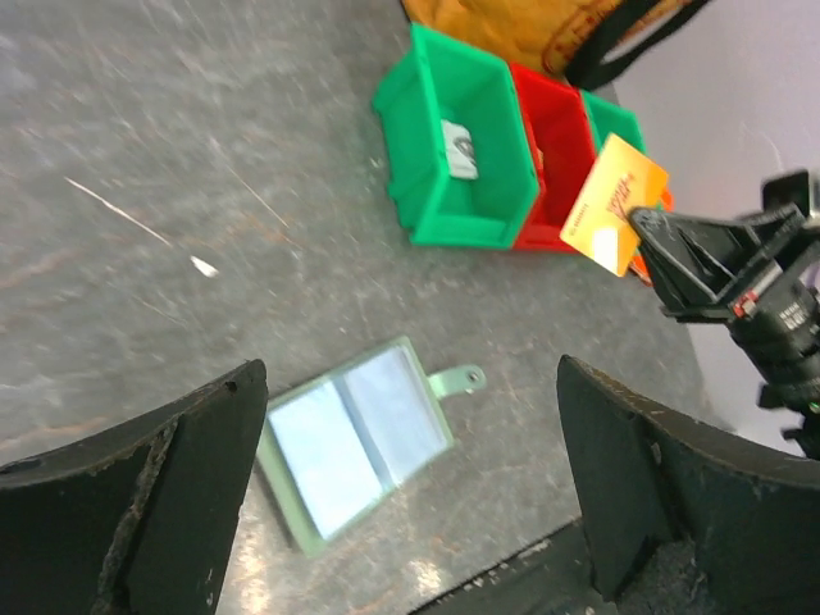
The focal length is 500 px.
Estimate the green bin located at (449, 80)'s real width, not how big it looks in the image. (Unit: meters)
I'd estimate 0.133 meters.
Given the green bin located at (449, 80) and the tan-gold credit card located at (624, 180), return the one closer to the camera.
It looks like the tan-gold credit card is nearer.
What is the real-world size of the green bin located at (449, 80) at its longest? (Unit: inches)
Somewhere around 7.5 inches.
